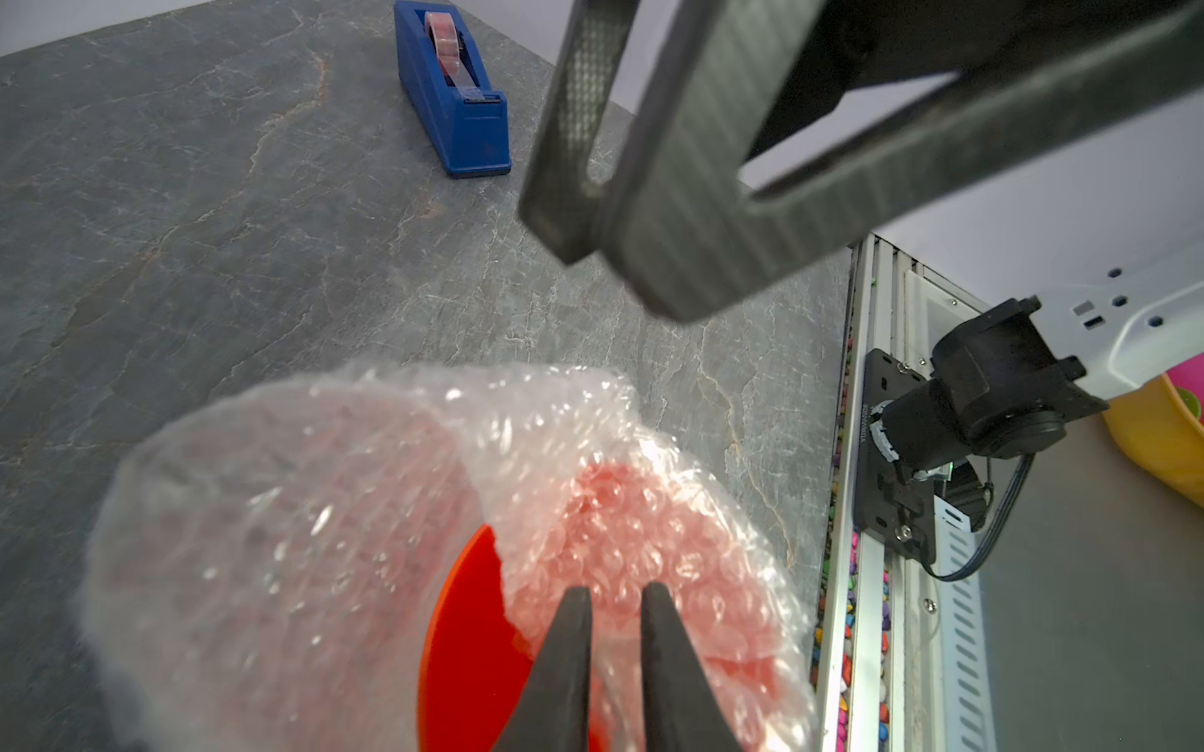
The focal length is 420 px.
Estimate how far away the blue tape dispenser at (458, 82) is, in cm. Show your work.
Physical size: about 7.4 cm
Edge pixels: (414, 105), (484, 70)
Size in the image = sqrt((484 - 414)^2 + (105 - 70)^2) = 78 px
Depth = focal length * physical size / size in the image = 420 * 7.4 / 78 = 39.8 cm
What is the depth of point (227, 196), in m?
0.313
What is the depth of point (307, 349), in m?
0.275
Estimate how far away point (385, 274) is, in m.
0.321
